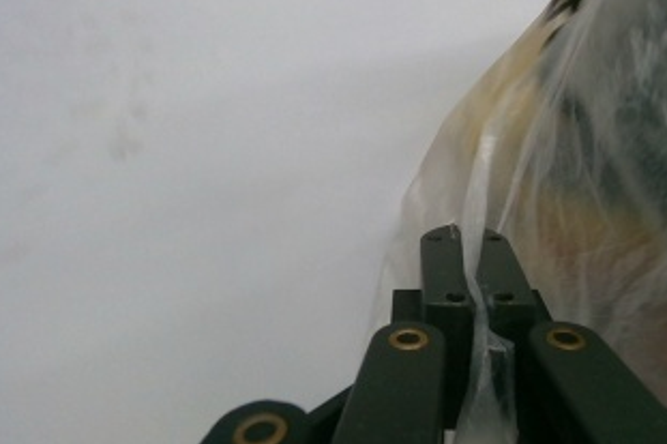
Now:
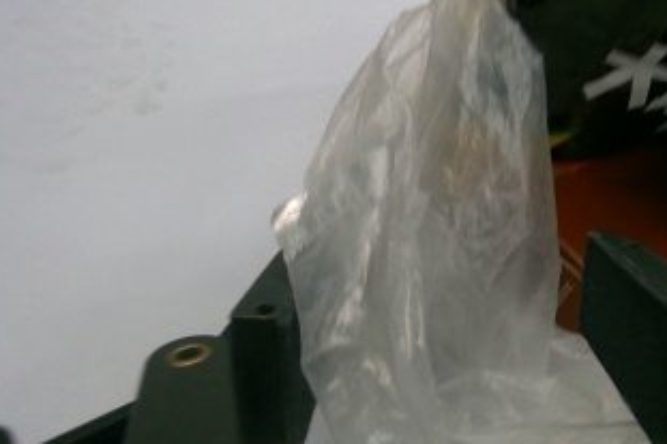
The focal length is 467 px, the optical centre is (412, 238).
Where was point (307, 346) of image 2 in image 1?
moved
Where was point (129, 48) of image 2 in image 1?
[96, 54]
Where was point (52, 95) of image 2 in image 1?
[3, 135]
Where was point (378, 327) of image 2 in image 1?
out of view
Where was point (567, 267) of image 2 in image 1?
out of view
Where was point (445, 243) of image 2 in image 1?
out of view
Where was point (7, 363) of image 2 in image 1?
out of view
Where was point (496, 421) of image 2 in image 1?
out of view
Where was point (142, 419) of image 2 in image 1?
on the gripper
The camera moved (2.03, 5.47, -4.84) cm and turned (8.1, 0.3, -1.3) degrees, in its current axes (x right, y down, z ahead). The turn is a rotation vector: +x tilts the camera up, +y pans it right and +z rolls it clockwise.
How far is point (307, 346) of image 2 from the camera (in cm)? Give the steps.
Same point in image 1: it moved, so can't triangulate
Depth by eye ≈ 8.2 cm
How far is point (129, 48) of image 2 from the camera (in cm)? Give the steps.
Same point in image 1: (96, 54)
Lens distortion: small
With the camera's turn undone = (96, 54) rotated by (-8.1, -0.3, 1.3) degrees = (110, 119)
Disparity in y = 119 - 48 = 71 px
Pixels from centre = 119 - 238 = -119 px
Depth = (focal length * move down - pixels from centre * move ahead) / disparity = (467 * 5.47 - (-119) * (-4.84)) / 71 = (2554.49 - 575.96) / 71 = 1978.53 / 71 = 27.9 cm
